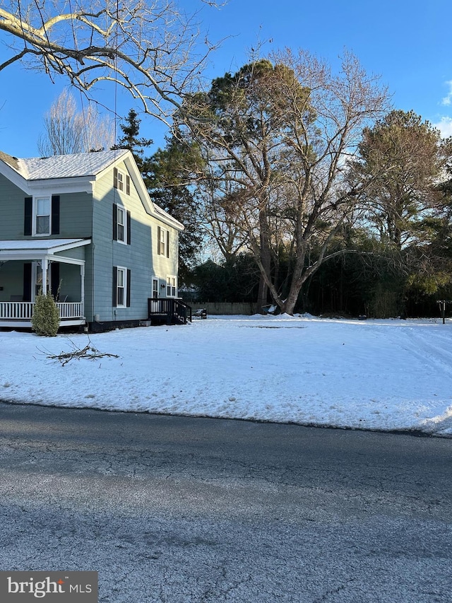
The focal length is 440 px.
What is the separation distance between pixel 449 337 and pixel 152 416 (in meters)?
13.7

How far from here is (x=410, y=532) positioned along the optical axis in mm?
2971

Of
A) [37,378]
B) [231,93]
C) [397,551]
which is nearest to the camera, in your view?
[397,551]

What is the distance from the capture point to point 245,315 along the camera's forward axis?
33906 millimetres

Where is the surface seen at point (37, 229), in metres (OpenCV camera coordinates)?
(-7.53, -2.88, 17.77)

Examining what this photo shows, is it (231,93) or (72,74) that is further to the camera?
(231,93)

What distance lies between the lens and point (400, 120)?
29.8 m

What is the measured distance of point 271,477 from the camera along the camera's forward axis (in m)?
3.94

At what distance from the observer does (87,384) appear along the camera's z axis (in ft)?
25.3

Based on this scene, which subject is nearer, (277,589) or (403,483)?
(277,589)

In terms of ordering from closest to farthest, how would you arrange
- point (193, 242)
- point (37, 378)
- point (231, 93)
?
point (37, 378) → point (231, 93) → point (193, 242)

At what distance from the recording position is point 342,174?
25938 mm

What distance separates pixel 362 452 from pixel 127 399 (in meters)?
3.74

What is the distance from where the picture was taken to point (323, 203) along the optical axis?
27250mm

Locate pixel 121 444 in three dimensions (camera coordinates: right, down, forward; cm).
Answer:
(-114, 157, 487)

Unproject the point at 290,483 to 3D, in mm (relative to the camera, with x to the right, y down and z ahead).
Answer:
(554, 1562, 3805)

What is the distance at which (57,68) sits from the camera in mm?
9164

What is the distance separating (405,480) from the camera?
391 cm

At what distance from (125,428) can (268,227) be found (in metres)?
24.0

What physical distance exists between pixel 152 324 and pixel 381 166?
49.6 ft

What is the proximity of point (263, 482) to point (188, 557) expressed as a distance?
131 centimetres

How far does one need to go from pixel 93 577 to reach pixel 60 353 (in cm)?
843

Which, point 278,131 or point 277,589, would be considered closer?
point 277,589
